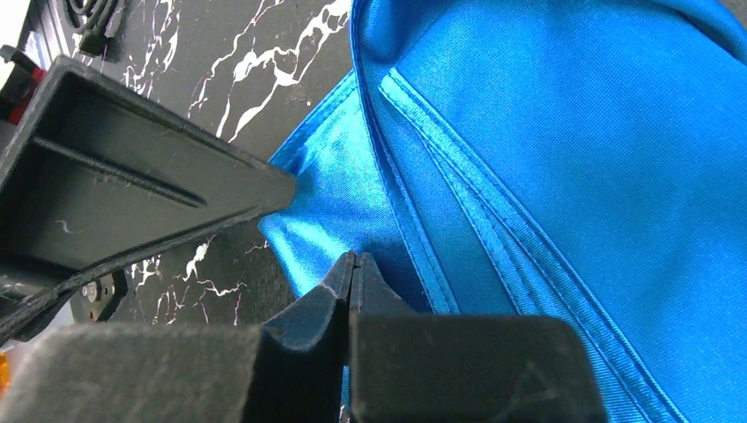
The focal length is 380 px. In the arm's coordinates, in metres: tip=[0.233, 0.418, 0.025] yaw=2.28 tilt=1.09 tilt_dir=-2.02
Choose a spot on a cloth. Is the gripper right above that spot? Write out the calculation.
Cloth: pixel (517, 158)
Spot straight below the gripper: (360, 260)
Offset right in the picture ≈ 0.062 m
Offset up in the picture ≈ 0.032 m
Picture right, in the arm's axes = (cos(yaw), sin(yaw)) = (cos(2.28), sin(2.28)) = (-0.651, 0.759)
Picture up, in the arm's axes = (-sin(yaw), cos(yaw)) = (-0.759, -0.651)
Move = offset right × picture right + offset up × picture up = 0.062 × (-0.651, 0.759) + 0.032 × (-0.759, -0.651) = (-0.065, 0.026) m
Goal = tip + move = (0.233, 0.418) + (-0.065, 0.026) = (0.168, 0.444) m
Distance to move = √((-0.065)² + 0.026²) = 0.070 m
Lined up (within 0.02 m)? 0.070 ≥ 0.02, so no
